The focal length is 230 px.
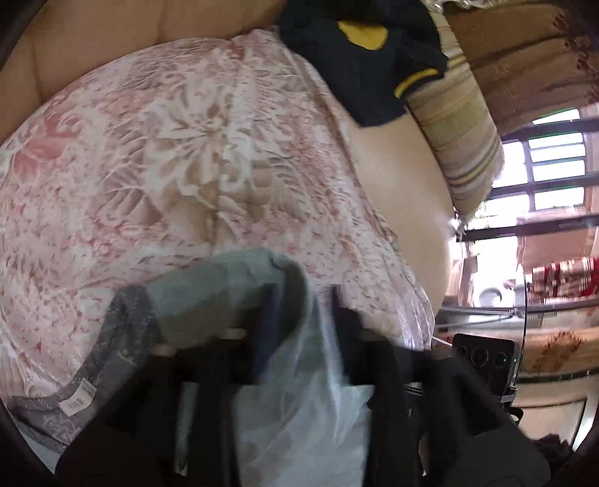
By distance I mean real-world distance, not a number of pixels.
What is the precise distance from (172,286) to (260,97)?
0.554 ft

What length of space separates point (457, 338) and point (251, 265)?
0.22 metres

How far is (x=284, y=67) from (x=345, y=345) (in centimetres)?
25.3

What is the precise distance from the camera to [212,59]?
0.15 meters

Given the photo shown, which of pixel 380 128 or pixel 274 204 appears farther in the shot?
pixel 380 128

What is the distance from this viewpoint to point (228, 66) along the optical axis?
0.16 metres

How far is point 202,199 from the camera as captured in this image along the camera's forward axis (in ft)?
0.45

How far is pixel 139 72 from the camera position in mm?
107

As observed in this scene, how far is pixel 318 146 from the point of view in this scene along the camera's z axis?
20.7cm

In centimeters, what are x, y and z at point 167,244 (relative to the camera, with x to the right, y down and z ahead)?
(-7.7, 0.4, 11.6)

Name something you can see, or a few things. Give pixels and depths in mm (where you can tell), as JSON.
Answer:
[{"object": "barred window", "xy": [554, 169]}, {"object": "floral bedspread", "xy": [169, 169], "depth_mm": 124}, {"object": "striped pillow", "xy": [461, 142], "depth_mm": 369}, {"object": "light blue garment", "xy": [300, 393]}, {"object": "white label", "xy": [79, 401]}]

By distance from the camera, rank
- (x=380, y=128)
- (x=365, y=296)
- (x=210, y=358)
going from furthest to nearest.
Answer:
(x=380, y=128) > (x=365, y=296) > (x=210, y=358)

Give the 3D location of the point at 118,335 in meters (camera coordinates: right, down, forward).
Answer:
(-0.089, 0.048, 0.079)

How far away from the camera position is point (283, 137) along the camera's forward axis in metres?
0.19

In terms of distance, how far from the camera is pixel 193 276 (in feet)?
0.36

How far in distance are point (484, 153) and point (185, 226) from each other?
0.57 meters

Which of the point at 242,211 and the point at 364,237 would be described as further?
the point at 364,237

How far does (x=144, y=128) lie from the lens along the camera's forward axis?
0.377 feet
